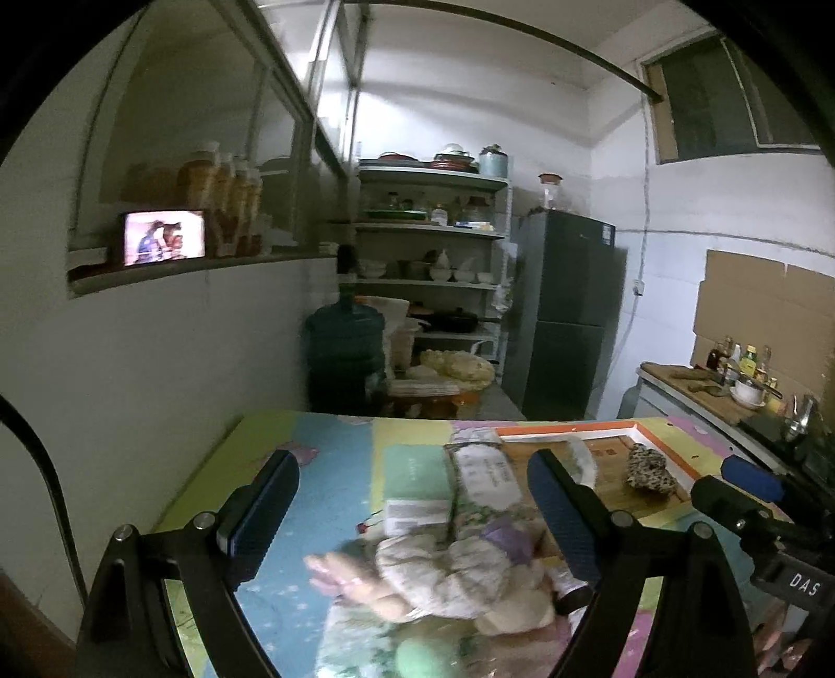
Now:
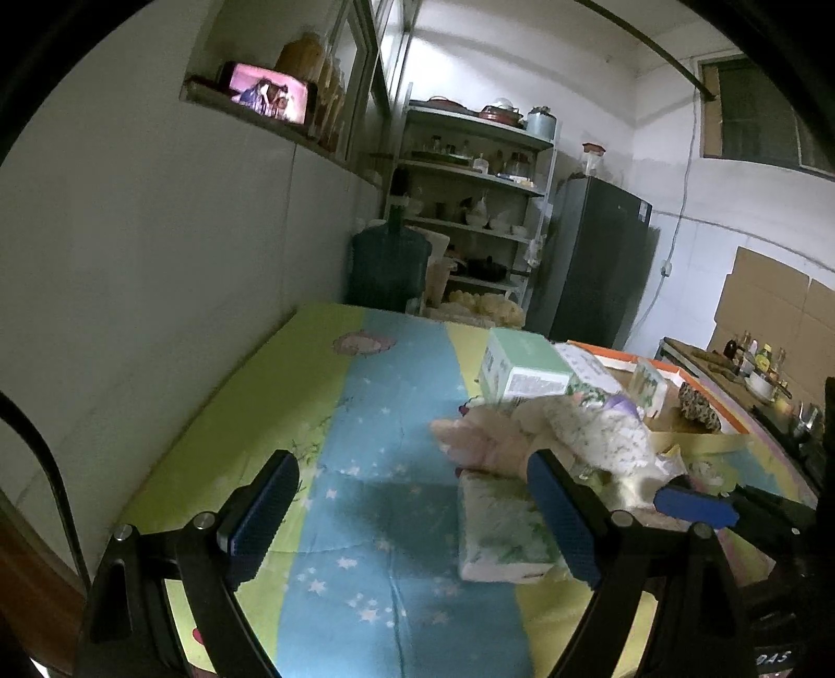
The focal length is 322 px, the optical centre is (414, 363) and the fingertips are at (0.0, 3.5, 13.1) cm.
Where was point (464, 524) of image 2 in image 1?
[321, 641]
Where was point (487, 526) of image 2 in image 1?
[333, 647]
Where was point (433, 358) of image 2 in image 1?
[348, 469]
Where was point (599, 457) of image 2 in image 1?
[437, 602]
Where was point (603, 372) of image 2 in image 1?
[503, 480]
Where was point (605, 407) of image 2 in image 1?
[478, 534]
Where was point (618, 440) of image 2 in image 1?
[463, 584]
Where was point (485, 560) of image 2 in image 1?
[326, 673]
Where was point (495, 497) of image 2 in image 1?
[349, 623]
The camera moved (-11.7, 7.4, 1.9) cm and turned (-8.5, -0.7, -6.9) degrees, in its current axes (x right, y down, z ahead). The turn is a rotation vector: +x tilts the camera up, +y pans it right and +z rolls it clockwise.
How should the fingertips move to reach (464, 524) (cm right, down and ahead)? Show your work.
In image 1: (321, 641)
Lens distortion: too large to triangulate
Depth by eye ≈ 17.0 cm
Right of the camera ≈ 2.9 cm
Down from the camera ≈ 9.4 cm
From the fingertips = (right, down, depth) - fingertips = (2.9, 9.4, 17.0) - (0.0, 3.5, 13.1) = (2.9, 5.9, 3.9) cm
Would the fingertips close on that exact spot? no
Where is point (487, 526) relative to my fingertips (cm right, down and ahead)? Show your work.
In image 1: (333, 647)
Lens distortion: too large to triangulate
Depth by eye ≈ 16.2 cm
Right of the camera ≈ 4.1 cm
Down from the camera ≈ 9.2 cm
From the fingertips = (right, down, depth) - fingertips = (4.1, 9.2, 16.2) - (0.0, 3.5, 13.1) = (4.1, 5.7, 3.1) cm
Would the fingertips close on that exact spot? no
